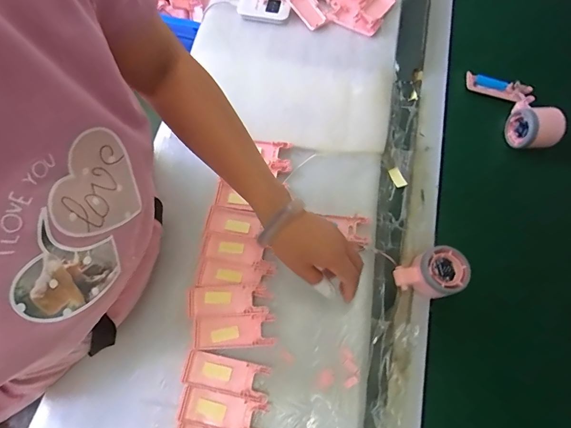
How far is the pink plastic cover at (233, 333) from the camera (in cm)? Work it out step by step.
Edge pixels: (192, 345), (274, 339)
True size ≈ 10.3 cm
Size in pixels = √((274 − 192)² + (345 − 339)²) = 82 px
Focal length ≈ 350 px
Depth = focal length × true size ÷ size in pixels = 350 × 10.3 ÷ 82 = 44.0 cm
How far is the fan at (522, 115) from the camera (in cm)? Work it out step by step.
Edge pixels: (466, 73), (556, 143)
True size ≈ 17.9 cm
Size in pixels = √((556 − 466)² + (143 − 73)²) = 114 px
Depth = focal length × true size ÷ size in pixels = 350 × 17.9 ÷ 114 = 55.0 cm
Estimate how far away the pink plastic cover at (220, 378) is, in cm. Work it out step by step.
Edge pixels: (181, 377), (266, 396)
True size ≈ 10.4 cm
Size in pixels = √((266 − 181)² + (396 − 377)²) = 87 px
Depth = focal length × true size ÷ size in pixels = 350 × 10.4 ÷ 87 = 41.8 cm
